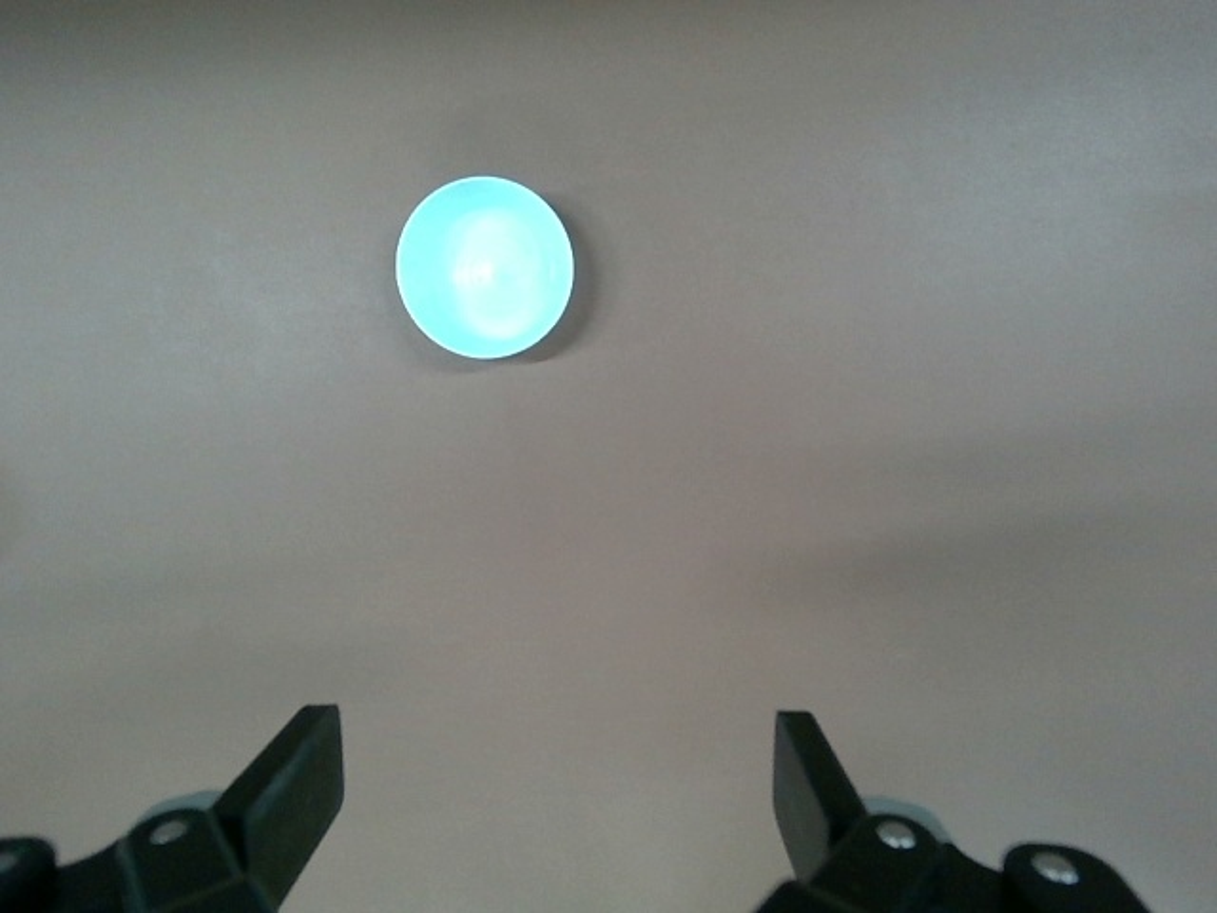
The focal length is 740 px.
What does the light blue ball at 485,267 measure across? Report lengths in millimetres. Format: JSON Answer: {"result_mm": 122}
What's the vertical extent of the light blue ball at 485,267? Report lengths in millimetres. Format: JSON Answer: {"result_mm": 33}
